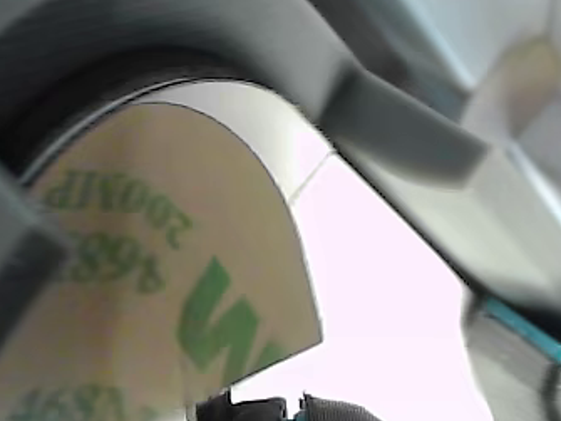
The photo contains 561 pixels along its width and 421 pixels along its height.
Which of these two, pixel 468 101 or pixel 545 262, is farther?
pixel 468 101

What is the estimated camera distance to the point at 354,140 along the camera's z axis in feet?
0.42

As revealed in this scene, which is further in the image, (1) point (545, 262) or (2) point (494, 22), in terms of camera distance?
(2) point (494, 22)

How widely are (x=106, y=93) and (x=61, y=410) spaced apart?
0.112ft

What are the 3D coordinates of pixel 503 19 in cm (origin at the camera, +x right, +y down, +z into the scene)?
(5.9, -5.1, 30.1)

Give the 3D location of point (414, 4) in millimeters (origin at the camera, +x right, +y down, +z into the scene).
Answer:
(32, -50, 276)

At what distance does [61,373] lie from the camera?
11.3 cm

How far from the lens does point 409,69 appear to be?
1.015 feet

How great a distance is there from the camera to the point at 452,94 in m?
0.31

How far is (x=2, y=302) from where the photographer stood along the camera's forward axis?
0.09m

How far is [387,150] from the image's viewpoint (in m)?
0.13

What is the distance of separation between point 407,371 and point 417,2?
13.8 cm

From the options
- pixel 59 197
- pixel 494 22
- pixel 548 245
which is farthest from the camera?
pixel 494 22

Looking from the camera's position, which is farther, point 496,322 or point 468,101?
point 468,101

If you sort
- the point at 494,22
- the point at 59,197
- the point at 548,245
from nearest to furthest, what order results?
the point at 59,197
the point at 548,245
the point at 494,22

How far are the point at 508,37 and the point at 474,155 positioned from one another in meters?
0.19

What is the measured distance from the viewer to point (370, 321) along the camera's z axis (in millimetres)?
148

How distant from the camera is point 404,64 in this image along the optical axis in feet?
1.01

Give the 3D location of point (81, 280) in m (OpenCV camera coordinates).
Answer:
(-0.019, 0.007, 0.109)

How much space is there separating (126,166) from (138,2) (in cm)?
1.6

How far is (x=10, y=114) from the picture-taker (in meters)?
0.10

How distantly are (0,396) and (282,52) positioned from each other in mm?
47
